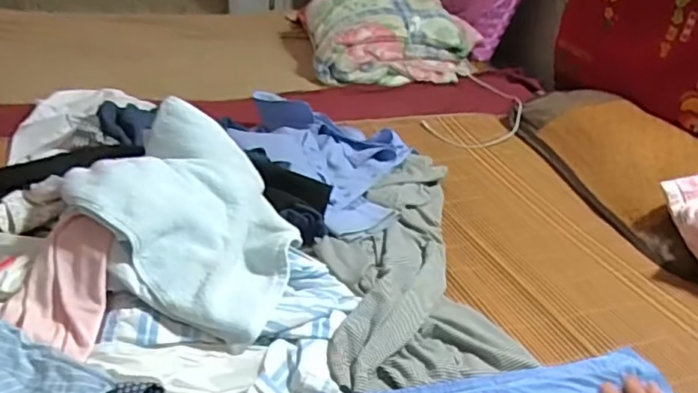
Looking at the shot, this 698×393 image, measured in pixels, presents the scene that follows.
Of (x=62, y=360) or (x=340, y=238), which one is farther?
(x=340, y=238)

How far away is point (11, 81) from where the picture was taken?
1421 millimetres

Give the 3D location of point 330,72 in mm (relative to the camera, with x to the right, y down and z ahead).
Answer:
(-46, -313, 1511)

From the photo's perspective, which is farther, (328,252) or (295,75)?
(295,75)

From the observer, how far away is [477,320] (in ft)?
2.37

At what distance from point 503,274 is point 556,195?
307 mm

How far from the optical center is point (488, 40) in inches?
67.70

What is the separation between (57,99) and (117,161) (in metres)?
0.52

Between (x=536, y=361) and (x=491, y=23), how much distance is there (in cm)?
127.2

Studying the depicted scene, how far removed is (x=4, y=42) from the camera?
1645 millimetres

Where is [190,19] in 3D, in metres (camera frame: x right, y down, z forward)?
(-0.520, -0.583, 1.985)

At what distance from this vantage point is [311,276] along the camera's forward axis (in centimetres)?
75.5

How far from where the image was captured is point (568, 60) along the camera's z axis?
58.65 inches

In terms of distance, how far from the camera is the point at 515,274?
2.722 ft

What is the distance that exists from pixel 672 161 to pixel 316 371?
2.621 ft

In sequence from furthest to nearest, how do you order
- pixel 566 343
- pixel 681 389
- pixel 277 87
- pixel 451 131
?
1. pixel 277 87
2. pixel 451 131
3. pixel 566 343
4. pixel 681 389

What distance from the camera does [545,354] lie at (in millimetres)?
681

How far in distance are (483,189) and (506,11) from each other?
835 mm

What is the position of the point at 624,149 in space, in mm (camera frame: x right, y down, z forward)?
(518, -89, 1093)

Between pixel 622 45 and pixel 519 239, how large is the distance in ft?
2.20

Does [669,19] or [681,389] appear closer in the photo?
[681,389]

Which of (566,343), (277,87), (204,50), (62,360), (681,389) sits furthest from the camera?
(204,50)

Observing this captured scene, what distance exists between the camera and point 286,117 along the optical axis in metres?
1.12
